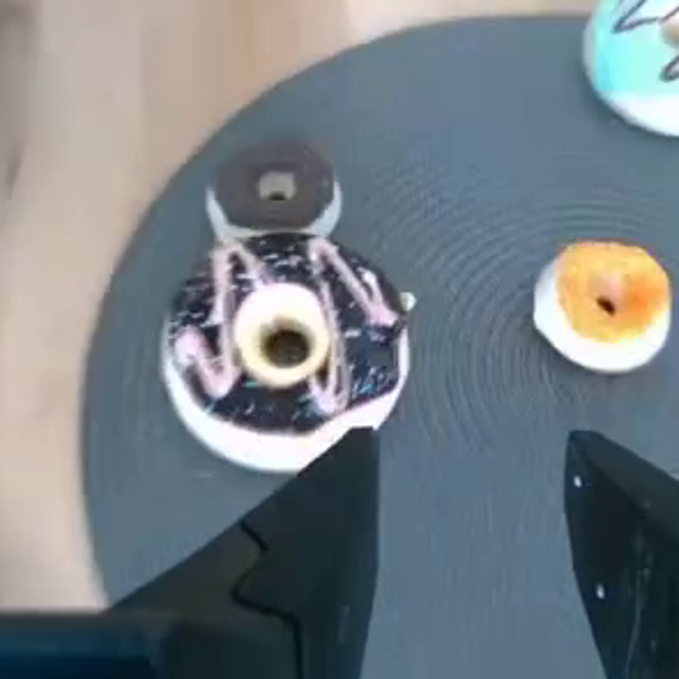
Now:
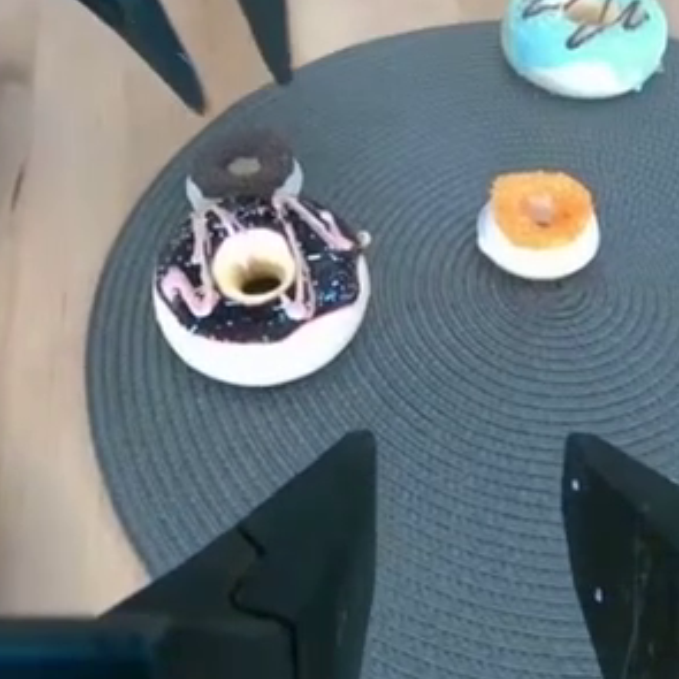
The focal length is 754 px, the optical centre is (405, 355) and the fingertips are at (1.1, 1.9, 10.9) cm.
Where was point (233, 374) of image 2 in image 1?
[251, 458]
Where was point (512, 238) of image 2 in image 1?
[574, 320]
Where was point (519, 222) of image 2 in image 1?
[584, 302]
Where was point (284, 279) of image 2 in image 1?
[314, 349]
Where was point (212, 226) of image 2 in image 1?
[237, 276]
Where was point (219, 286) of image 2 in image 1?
[241, 356]
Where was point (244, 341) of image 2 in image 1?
[266, 430]
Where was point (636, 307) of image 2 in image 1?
out of view
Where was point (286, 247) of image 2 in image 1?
[320, 312]
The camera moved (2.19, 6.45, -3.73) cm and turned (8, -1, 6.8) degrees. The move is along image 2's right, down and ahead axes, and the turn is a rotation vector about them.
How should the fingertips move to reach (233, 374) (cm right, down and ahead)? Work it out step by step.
Match in image 1: (251, 458)
Lens distortion: small
Without the rotation = (251, 458) rotated by (-8, 1, -6.8) degrees = (280, 585)
Disparity in y = 585 - 374 = 211 px
Pixels from centre = 585 - 355 = 230 px
Depth = (focal length × move down - pixels from centre × move ahead) / disparity = (754 × 6.45 - 230 × (-3.73)) / 211 = (4863.3 - (-857.9)) / 211 = 5721.2 / 211 = 27.1 cm
Right of the camera = (x - centre x) × depth / focal length = (233 - 405) × 27.1 / 754 = -6.2 cm
Down from the camera = (y - centre y) × depth / focal length = (374 - 355) × 27.1 / 754 = 0.7 cm
From the fingertips = (right, down, depth) - fingertips = (-6.2, 0.7, 27.1) - (1.1, 1.9, 10.9) = (-7.3, -1.2, 16.2) cm
Between the fingers? no
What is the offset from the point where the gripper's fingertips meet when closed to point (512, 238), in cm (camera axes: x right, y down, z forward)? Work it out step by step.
Match in image 1: (574, 320)
Lens distortion: small
Without the rotation = (574, 320) rotated by (-8, 1, -6.8) degrees = (589, 405)
Disparity in y = 405 - 238 = 167 px
Pixels from centre = 405 - 355 = 50 px
Depth = (focal length × move down - pixels from centre × move ahead) / disparity = (754 × 6.45 - 50 × (-3.73)) / 167 = (4863.3 - (-186.5)) / 167 = 5049.8 / 167 = 30.2 cm
Right of the camera = (x - centre x) × depth / focal length = (512 - 405) × 30.2 / 754 = 4.3 cm
Down from the camera = (y - centre y) × depth / focal length = (238 - 355) × 30.2 / 754 = -4.7 cm
From the fingertips = (right, down, depth) - fingertips = (4.3, -4.7, 30.2) - (1.1, 1.9, 10.9) = (3.2, -6.6, 19.3) cm
Between the fingers? no
